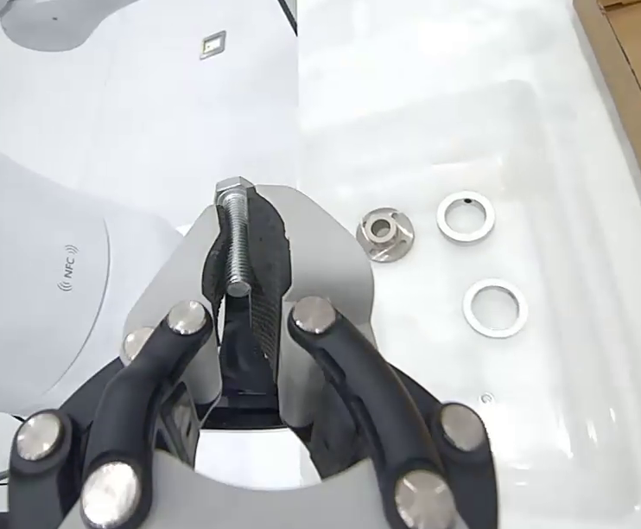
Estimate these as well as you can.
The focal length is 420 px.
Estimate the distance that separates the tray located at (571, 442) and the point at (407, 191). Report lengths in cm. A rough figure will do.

My estimate is 25 cm.

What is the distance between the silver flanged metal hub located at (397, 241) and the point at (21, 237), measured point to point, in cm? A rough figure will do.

Around 32 cm, point to point.

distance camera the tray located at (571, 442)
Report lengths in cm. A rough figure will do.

Roughly 34 cm from the viewpoint.

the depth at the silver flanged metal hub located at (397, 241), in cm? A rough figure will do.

Looks like 41 cm.

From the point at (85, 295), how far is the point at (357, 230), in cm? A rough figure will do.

Somewhere around 26 cm.

